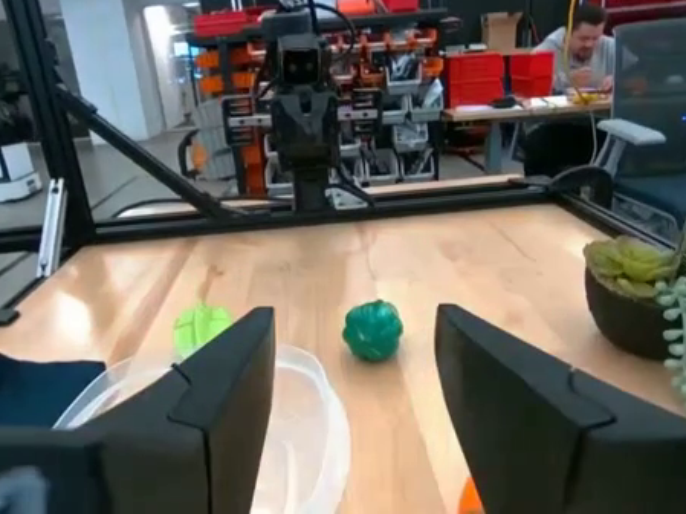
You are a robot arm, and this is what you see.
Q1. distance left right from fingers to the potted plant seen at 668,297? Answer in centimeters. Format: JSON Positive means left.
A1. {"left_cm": -24.0}

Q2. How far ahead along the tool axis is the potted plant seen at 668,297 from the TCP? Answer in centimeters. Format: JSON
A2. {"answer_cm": 20.9}

